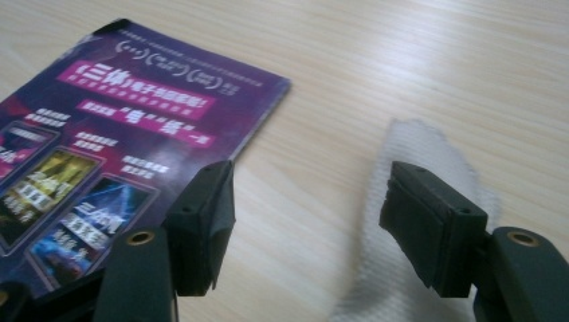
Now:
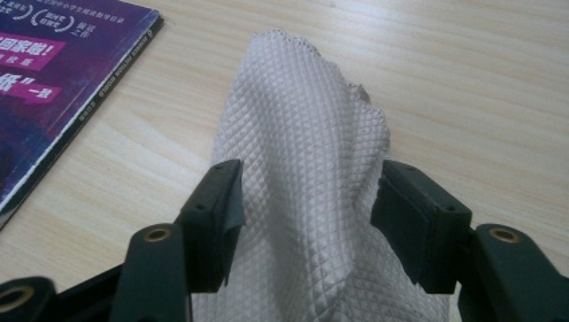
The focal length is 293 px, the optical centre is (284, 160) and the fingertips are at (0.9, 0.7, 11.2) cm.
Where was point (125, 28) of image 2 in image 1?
[263, 91]
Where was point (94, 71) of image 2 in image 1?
[241, 125]
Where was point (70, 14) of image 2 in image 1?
[218, 75]
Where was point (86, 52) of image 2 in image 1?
[233, 109]
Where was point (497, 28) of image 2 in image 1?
out of view
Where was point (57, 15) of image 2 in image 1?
[207, 75]
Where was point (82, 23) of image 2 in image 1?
[228, 83]
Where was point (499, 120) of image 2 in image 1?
out of view
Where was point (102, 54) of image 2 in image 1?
[246, 111]
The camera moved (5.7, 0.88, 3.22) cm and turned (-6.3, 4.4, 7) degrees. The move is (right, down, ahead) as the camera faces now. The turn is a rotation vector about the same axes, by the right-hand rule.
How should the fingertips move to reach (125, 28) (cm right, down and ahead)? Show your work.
Match in image 1: (263, 91)
Lens distortion: small
Without the rotation = (263, 91) rotated by (6.3, -4.4, -7) degrees = (229, 60)
Disparity in x = 229 - 125 = 104 px
Pixels from centre = 229 - 284 = -55 px
Depth = (focal length · move right - pixels from centre · move ahead) / disparity = (293 · 5.7 - (-55) · 3.22) / 104 = (1670.1 - (-177.1)) / 104 = 1847.2 / 104 = 17.8 cm
Right of the camera ≈ -9.8 cm
Down from the camera ≈ -8.1 cm
From the fingertips = (right, down, depth) - fingertips = (-9.8, -8.1, 17.8) - (0.9, 0.7, 11.2) = (-10.7, -8.8, 6.6) cm
If I closed now, would that point be between the fingertips? no
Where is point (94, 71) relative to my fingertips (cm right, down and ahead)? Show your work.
Match in image 1: (241, 125)
Lens distortion: small
Without the rotation = (241, 125) rotated by (6.3, -4.4, -7) degrees = (211, 98)
Disparity in x = 211 - 94 = 117 px
Pixels from centre = 211 - 284 = -73 px
Depth = (focal length · move right - pixels from centre · move ahead) / disparity = (293 · 5.7 - (-73) · 3.22) / 117 = (1670.1 - (-235.06)) / 117 = 1905.16 / 117 = 16.3 cm
Right of the camera = (x - centre x) · depth / focal length = (94 - 284) · 16.3 / 293 = -10.6 cm
Down from the camera = (y - centre y) · depth / focal length = (71 - 160) · 16.3 / 293 = -5.0 cm
From the fingertips = (right, down, depth) - fingertips = (-10.6, -5.0, 16.3) - (0.9, 0.7, 11.2) = (-11.5, -5.7, 5.1) cm
If I closed now, would that point be between the fingertips? no
